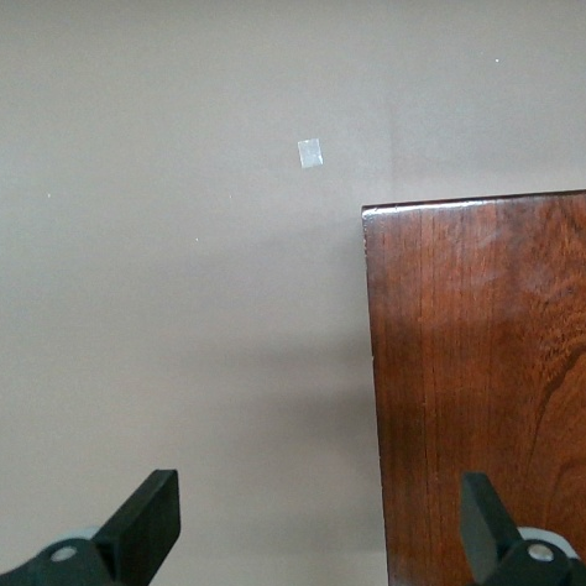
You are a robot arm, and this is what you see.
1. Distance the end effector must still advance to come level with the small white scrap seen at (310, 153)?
0.397m ahead.
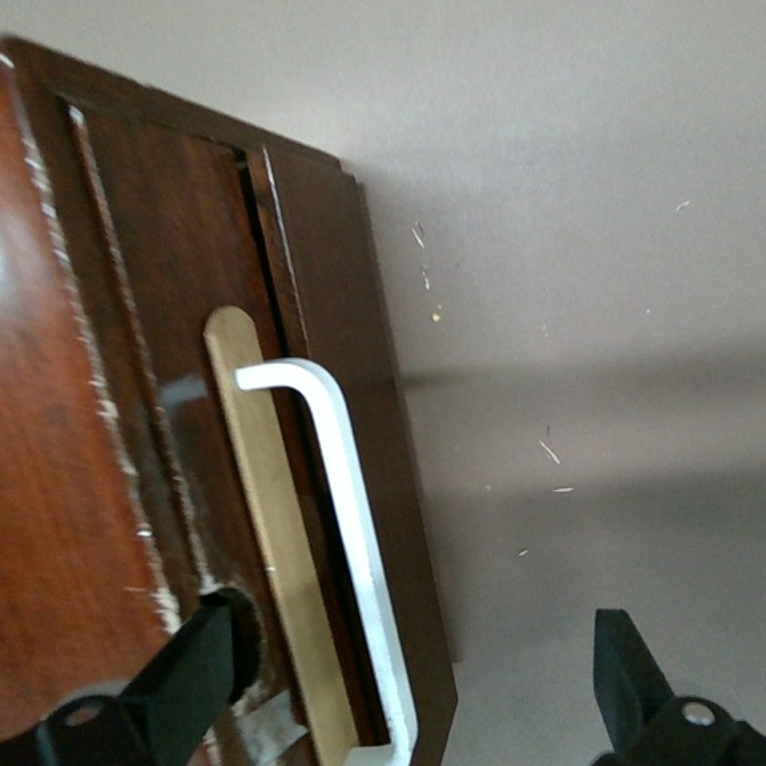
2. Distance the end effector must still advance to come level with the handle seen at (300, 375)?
0.041m ahead.
